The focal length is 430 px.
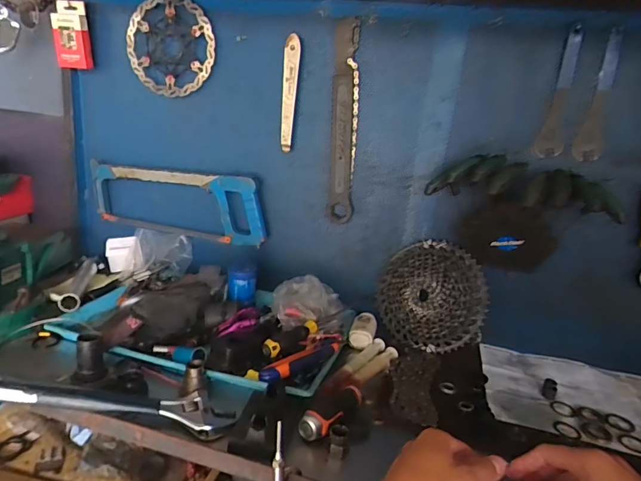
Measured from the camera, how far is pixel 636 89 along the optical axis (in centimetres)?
56.8

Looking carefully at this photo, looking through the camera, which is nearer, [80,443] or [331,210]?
[80,443]

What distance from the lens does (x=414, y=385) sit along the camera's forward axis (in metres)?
0.66

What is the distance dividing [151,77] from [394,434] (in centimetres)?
75.9

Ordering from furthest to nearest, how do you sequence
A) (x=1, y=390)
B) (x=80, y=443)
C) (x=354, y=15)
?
(x=354, y=15), (x=80, y=443), (x=1, y=390)

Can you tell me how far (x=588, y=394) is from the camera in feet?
2.23

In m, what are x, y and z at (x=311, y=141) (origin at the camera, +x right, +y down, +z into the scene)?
(-0.017, -0.181, 0.777)

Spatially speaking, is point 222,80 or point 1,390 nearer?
point 1,390

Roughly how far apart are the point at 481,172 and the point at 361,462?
1.421ft

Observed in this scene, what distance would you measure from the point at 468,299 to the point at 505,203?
0.578ft

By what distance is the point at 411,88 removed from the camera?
719 mm

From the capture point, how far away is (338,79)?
73.7cm

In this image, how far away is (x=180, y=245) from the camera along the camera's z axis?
2.926 ft

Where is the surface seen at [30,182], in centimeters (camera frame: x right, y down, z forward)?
(-70.0, -14.0, 103.2)

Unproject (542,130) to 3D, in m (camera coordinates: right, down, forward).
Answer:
(0.344, -0.170, 0.664)

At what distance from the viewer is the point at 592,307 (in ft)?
2.68

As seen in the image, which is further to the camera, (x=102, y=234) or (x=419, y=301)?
(x=102, y=234)

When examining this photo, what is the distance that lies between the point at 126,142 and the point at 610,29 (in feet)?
2.92

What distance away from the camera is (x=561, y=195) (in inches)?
23.11

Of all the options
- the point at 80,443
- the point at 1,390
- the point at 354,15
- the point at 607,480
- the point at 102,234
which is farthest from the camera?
the point at 102,234

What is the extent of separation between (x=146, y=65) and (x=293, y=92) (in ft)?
0.99

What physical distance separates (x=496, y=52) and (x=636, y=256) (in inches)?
15.06

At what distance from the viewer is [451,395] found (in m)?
0.64
